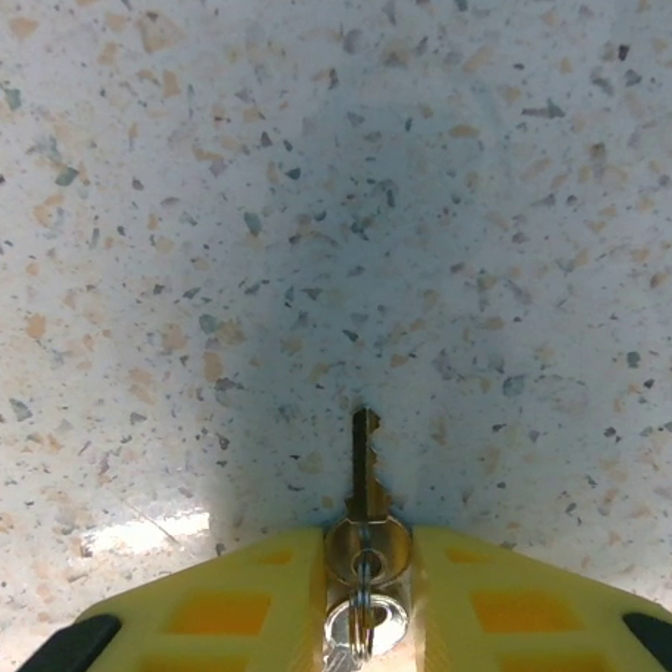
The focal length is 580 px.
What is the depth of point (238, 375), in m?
0.085
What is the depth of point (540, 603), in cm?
7.1
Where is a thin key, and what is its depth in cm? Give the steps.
Location: (367, 507)
Opposite edges: (369, 408), (369, 522)
Size in pixels = 522 - 408 = 114 px
Real size ≈ 1.8 cm
Distance from the camera = focal length · real size / size in pixels = 580 · 1.8 / 114 = 9.2 cm
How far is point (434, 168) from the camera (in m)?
0.078
